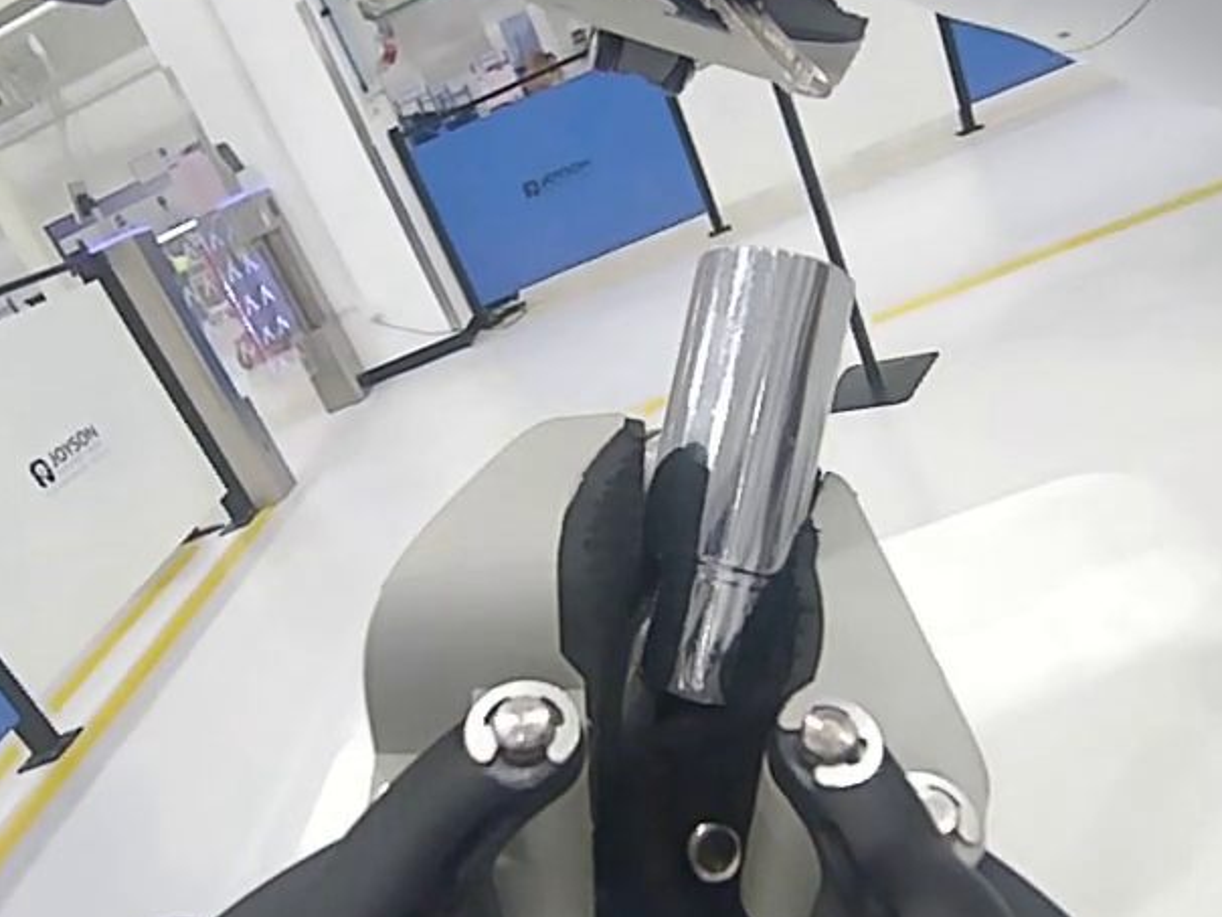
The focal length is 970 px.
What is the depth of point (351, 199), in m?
4.837
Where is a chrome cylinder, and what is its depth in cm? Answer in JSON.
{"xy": [763, 343], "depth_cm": 10.7}
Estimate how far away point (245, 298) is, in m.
4.841
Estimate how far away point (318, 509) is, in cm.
376.1
